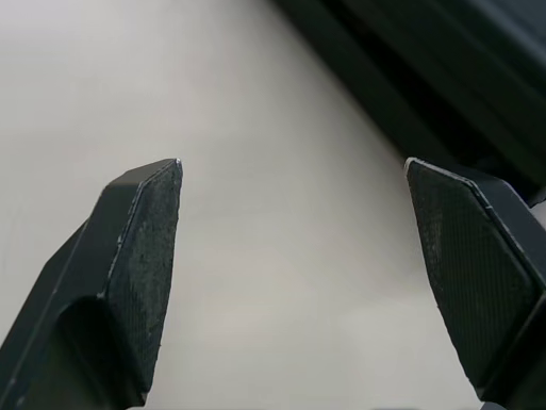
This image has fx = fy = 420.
How much distance lies between point <486, 213> and point <435, 5>, point to point, in inches? A rough figure will do. Format: JSON
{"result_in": 4}

Which object has the greater depth, point <435, 5> or point <517, 400>? Format: JSON
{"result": "point <435, 5>"}

I need to know which is nearer the camera, point <118, 288> or point <354, 72>. Format: JSON
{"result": "point <118, 288>"}

Is point <150, 291> less than 1 inch away from where the picture was taken? Format: JSON
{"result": false}

Distance of point <460, 276> from camera < 2 inches? Format: JSON
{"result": false}

